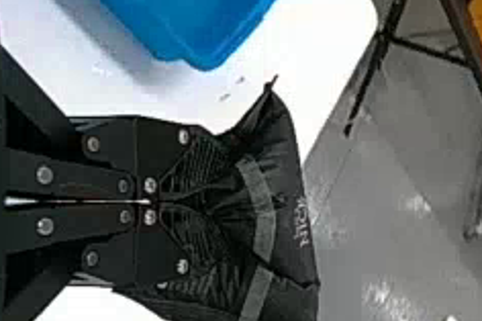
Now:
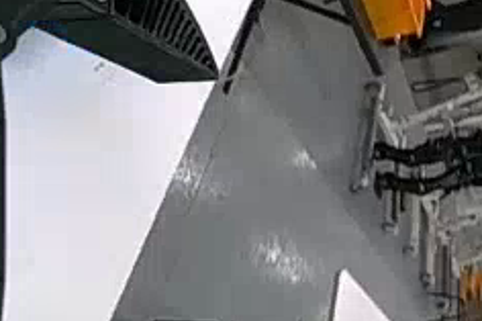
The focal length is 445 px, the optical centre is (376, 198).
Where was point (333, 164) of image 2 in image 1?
[449, 210]
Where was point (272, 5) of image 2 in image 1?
[394, 52]
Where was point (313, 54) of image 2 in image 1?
[432, 100]
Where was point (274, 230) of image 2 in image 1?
[385, 272]
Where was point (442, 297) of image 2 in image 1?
out of view
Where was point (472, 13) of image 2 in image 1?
out of view
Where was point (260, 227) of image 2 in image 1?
[371, 267]
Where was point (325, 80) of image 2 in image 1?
[443, 125]
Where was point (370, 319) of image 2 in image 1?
out of view
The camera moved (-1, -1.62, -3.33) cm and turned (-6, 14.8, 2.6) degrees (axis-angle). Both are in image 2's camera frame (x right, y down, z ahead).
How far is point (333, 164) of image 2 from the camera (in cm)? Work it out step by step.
In image 1: (449, 210)
Lens distortion: small
Without the rotation = (449, 210) rotated by (6, -14.8, -2.6) degrees = (333, 162)
Disparity in y = 162 − 164 = -2 px, too small to triangulate
Estimated depth ≈ 288.6 cm
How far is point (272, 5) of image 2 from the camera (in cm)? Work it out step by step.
In image 1: (394, 52)
Lens distortion: small
Without the rotation = (394, 52) rotated by (6, -14.8, -2.6) degrees = (267, -4)
Disparity in y = -4 − 5 = -9 px, too small to triangulate
Estimated depth ≈ 242.5 cm
